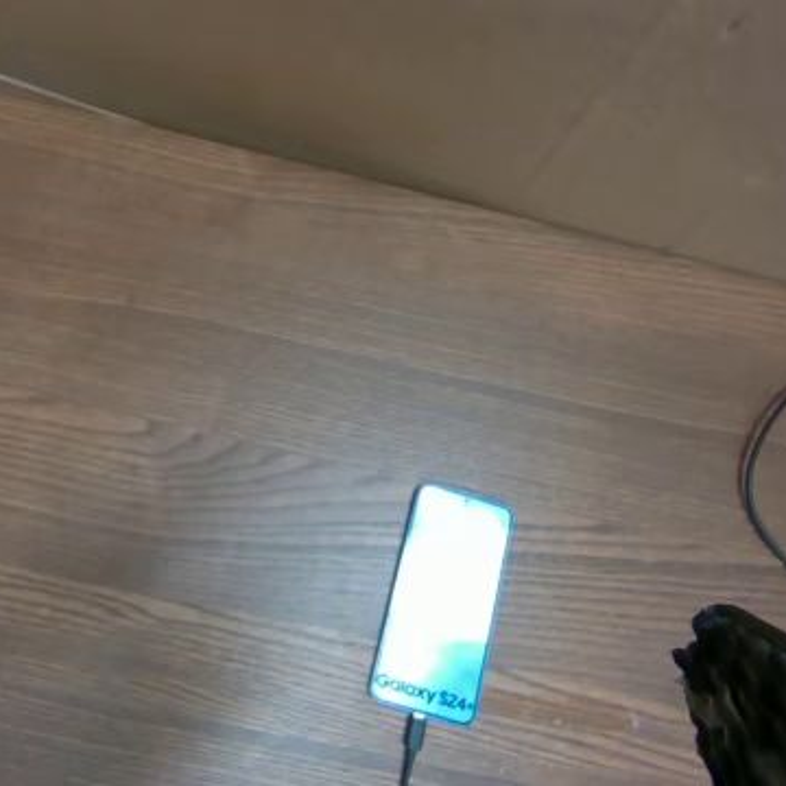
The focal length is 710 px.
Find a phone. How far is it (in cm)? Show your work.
Location: (442, 612)
Opposite edges: (420, 713), (466, 495)
Span in the image = √((466 − 420)² + (713 − 495)²) = 223 px
Real span ≈ 15.6 cm
Distance from the camera = focal length × real span / span in the image = 710 × 15.6 / 223 = 49.7 cm
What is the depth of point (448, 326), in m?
0.585
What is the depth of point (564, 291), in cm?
61.0
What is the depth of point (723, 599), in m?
0.545
